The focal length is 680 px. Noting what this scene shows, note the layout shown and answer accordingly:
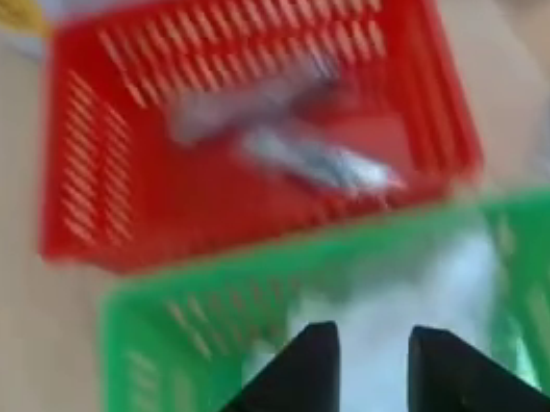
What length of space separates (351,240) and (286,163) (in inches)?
3.17

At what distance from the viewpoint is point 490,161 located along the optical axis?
277 millimetres

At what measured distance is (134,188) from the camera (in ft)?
0.98

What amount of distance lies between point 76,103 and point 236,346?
0.12m

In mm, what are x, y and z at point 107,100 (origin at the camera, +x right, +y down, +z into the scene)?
(-73, -46, 302)

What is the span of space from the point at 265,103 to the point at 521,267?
13.3cm

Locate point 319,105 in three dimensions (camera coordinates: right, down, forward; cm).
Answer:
(2.0, -4.4, 30.1)

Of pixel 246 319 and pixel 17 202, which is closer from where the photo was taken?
pixel 246 319

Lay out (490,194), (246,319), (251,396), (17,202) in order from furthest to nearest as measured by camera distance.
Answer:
(17,202), (490,194), (246,319), (251,396)

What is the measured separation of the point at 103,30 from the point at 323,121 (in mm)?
100

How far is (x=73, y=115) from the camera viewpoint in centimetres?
27.3

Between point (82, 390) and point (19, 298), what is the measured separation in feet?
0.17

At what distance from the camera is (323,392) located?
3.09 inches

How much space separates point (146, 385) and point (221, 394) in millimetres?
43

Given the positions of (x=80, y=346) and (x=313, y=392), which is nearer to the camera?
(x=313, y=392)

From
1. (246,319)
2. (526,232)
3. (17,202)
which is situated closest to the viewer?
(526,232)

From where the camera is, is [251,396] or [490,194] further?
[490,194]

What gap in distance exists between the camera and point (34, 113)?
0.34 m

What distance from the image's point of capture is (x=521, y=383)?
0.260 ft

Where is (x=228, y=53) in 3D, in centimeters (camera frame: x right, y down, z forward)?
(-2.0, -6.7, 30.1)

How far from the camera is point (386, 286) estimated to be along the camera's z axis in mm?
186

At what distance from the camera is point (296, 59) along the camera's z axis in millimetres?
305

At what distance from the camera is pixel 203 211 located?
291mm
